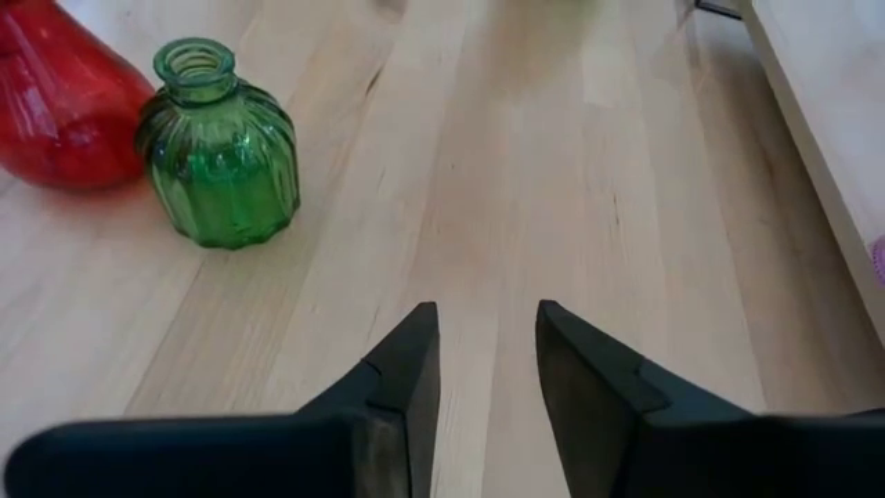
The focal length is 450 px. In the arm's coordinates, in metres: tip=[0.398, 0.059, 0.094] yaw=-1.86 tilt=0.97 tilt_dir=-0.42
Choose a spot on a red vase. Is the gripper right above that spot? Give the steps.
Red vase: at (75, 91)
Spot straight below the gripper: (426, 424)
Gap right in the picture ~ -0.159 m
Gap up in the picture ~ 0.114 m
Picture right, in the arm's axes = (cos(yaw), sin(yaw)) = (cos(-1.86), sin(-1.86)) = (-0.285, -0.958)
Picture up, in the arm's axes = (-sin(yaw), cos(yaw)) = (0.958, -0.285)
Move = gap right * picture right + gap up * picture up = -0.159 * (-0.285, -0.958) + 0.114 * (0.958, -0.285) = (0.155, 0.120) m
New position = tip + move = (0.398, 0.059) + (0.155, 0.120) = (0.553, 0.179) m
Length of the move = sqrt(0.155**2 + 0.120**2) = 0.196 m
Lined up (within 0.02 m)? 0.196 >= 0.02, so no
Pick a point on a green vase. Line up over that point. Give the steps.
Green vase: at (216, 132)
Spot straight below the gripper: (426, 424)
Gap right in the picture ~ -0.094 m
Gap up in the picture ~ 0.091 m
Picture right, in the arm's axes = (cos(yaw), sin(yaw)) = (cos(-1.86), sin(-1.86)) = (-0.285, -0.958)
Picture up, in the arm's axes = (-sin(yaw), cos(yaw)) = (0.958, -0.285)
Move = gap right * picture right + gap up * picture up = -0.094 * (-0.285, -0.958) + 0.091 * (0.958, -0.285) = (0.114, 0.064) m
New position = tip + move = (0.398, 0.059) + (0.114, 0.064) = (0.512, 0.123) m
Length of the move = sqrt(0.114**2 + 0.064**2) = 0.131 m
Lined up before the move (within 0.02 m)? 0.131 >= 0.02, so no
